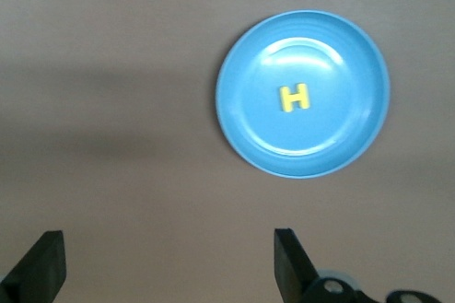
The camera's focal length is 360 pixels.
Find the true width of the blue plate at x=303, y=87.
Roughly 19.9 cm.
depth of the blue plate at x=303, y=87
Roughly 42.8 cm.
